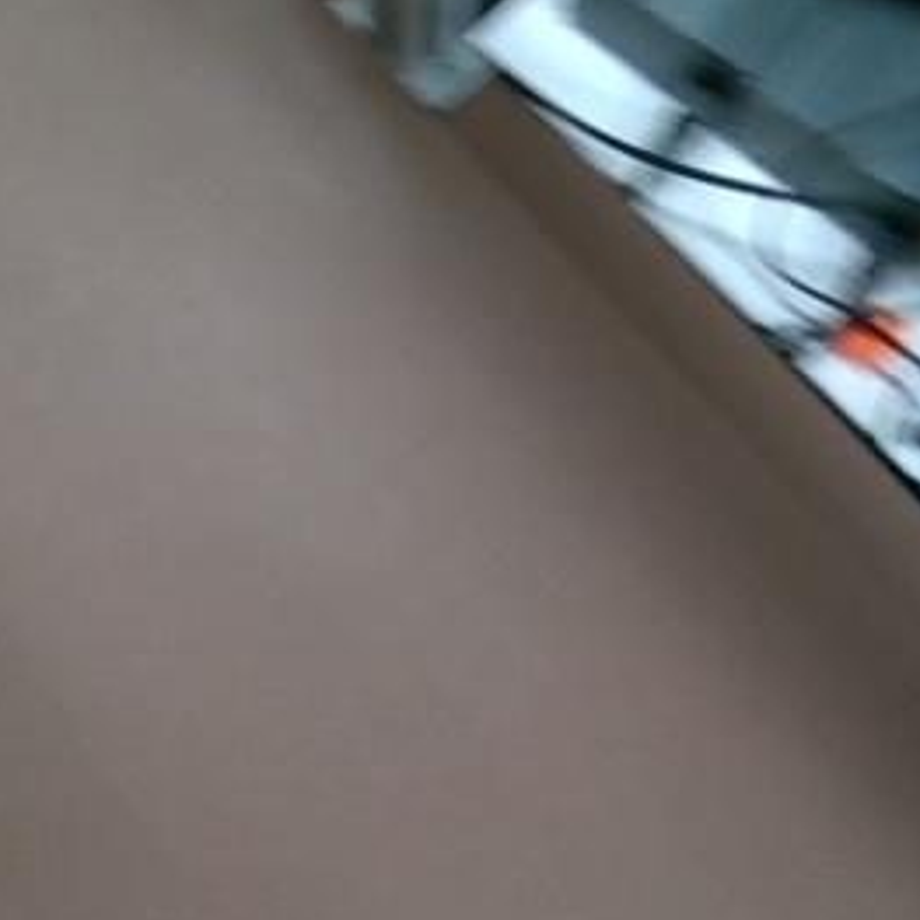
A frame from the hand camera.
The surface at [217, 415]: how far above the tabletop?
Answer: 0.0 in
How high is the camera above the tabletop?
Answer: 25.9 in
